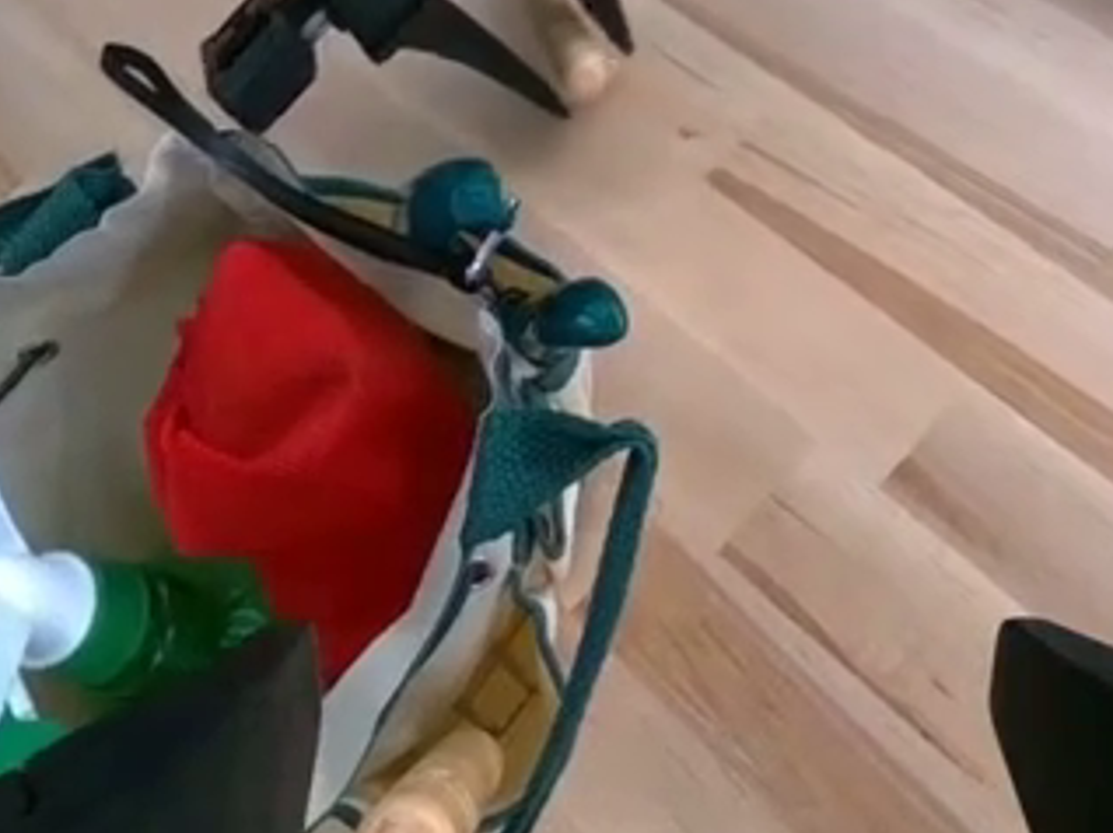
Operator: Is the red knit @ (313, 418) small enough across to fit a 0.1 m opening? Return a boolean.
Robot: True
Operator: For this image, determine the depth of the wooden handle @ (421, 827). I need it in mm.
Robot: Around 171 mm
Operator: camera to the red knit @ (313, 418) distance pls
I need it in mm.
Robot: Around 216 mm
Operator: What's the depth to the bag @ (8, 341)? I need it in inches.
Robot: Around 11.2 in
